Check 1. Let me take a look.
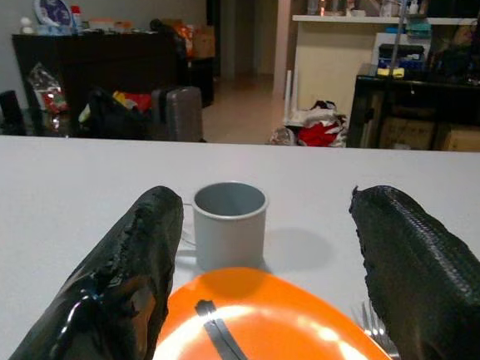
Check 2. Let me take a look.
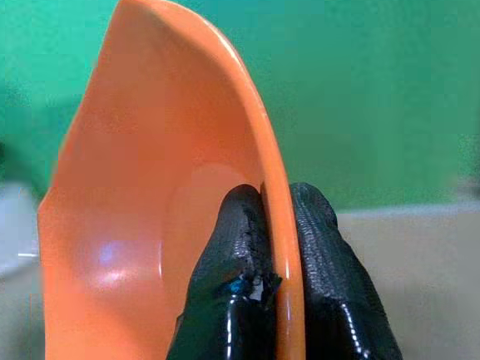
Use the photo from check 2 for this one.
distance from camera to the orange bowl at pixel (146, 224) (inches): 7.2
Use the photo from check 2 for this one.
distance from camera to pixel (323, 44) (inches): 12.0
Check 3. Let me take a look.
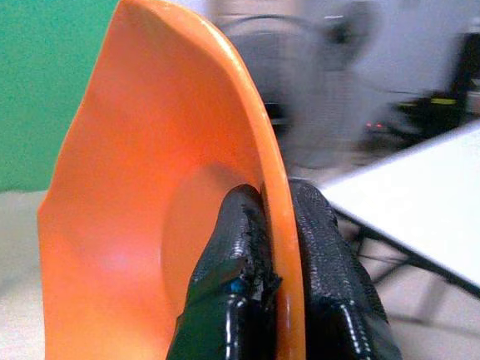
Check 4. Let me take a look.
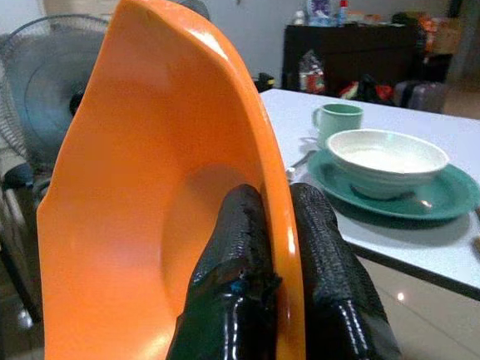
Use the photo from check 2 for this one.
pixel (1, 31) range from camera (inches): 15.1
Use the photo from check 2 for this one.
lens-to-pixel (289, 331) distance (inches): 2.4
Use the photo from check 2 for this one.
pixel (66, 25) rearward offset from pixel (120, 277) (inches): 6.6
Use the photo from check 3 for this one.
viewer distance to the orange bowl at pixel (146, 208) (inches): 6.7
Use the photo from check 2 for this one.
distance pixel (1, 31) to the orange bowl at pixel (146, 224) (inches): 13.8
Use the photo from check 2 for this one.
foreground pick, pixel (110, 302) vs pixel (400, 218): pixel (110, 302)
